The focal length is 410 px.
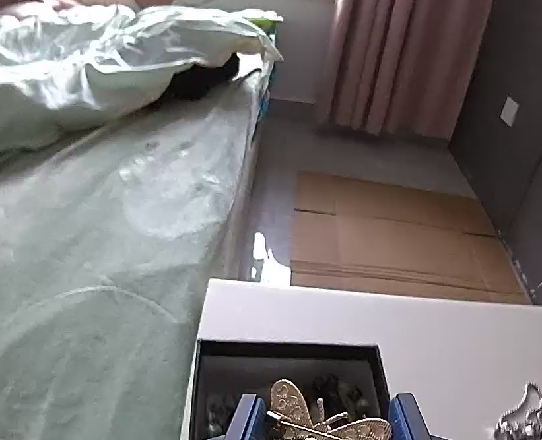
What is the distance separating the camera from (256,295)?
1.016ft

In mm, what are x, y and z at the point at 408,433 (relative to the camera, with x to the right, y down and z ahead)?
(35, 55, 90)

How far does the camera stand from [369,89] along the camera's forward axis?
145.8 cm

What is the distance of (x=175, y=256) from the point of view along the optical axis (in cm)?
34.8

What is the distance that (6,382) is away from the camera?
0.733ft

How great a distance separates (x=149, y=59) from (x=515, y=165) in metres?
1.06

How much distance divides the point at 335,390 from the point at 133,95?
53.2cm

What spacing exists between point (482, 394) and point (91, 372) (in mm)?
277

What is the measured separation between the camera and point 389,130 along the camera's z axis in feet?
5.13

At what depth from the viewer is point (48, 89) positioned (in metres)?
0.52

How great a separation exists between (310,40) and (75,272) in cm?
143.5

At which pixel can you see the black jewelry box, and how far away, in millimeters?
(374, 370), 201 millimeters

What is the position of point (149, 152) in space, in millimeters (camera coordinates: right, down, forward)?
(-155, -91, 501)

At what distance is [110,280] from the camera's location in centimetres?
31.0

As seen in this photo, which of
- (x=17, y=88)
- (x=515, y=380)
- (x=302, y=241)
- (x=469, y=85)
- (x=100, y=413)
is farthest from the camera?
(x=469, y=85)

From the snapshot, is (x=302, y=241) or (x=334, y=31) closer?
(x=302, y=241)

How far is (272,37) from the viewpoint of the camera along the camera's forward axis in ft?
3.95

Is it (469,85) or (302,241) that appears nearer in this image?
(302,241)
